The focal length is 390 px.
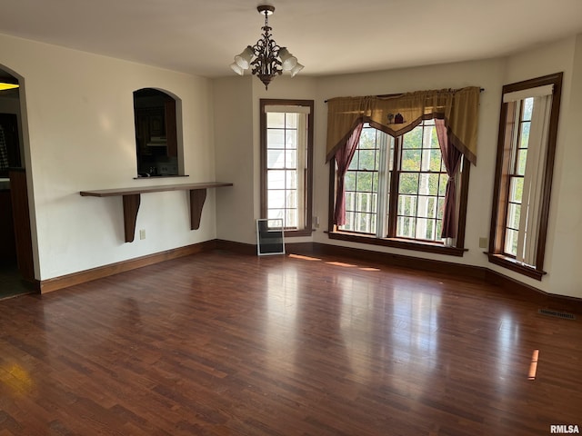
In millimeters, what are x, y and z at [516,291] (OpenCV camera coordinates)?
(2513, 814, 4375)

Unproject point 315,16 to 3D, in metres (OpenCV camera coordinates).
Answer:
(0.20, -1.66, 3.24)

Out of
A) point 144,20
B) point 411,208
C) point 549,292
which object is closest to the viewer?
point 144,20

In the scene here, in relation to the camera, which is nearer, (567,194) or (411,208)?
(567,194)

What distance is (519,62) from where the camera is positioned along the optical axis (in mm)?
4352

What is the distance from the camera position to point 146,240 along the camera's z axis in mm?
5395

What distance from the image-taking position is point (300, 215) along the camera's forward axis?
609 cm

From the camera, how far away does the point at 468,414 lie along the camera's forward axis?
228cm

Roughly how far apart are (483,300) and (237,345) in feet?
8.81

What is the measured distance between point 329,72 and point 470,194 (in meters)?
2.49

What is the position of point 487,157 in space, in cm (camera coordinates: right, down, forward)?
(238, -73, 475)

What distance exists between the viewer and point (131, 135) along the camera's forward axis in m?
5.06

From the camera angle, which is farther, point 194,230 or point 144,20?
point 194,230

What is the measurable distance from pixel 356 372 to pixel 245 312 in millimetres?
1372

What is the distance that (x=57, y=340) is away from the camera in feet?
10.5

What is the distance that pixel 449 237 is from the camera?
5078 mm

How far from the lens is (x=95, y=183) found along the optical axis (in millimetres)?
4691

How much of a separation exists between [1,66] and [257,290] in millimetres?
3381

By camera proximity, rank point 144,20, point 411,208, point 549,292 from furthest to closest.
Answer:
point 411,208 > point 549,292 > point 144,20

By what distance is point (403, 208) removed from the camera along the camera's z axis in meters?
5.45

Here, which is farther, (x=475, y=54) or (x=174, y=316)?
(x=475, y=54)

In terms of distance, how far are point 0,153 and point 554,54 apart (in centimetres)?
842

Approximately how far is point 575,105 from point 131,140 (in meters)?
4.95
